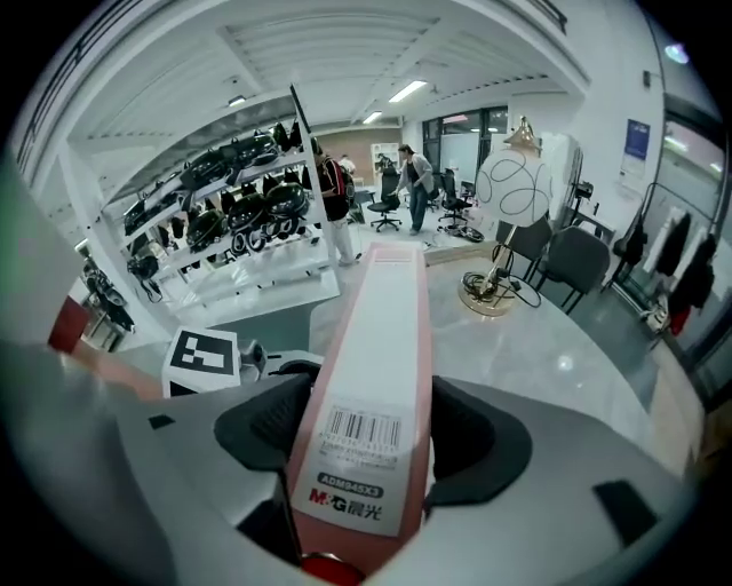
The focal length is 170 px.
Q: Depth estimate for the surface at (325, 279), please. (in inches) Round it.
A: 83 in
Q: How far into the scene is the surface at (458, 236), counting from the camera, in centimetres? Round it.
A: 288 cm
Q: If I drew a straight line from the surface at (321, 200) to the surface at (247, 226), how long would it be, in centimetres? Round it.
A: 56 cm
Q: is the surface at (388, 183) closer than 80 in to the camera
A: no
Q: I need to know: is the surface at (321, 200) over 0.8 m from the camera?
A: yes
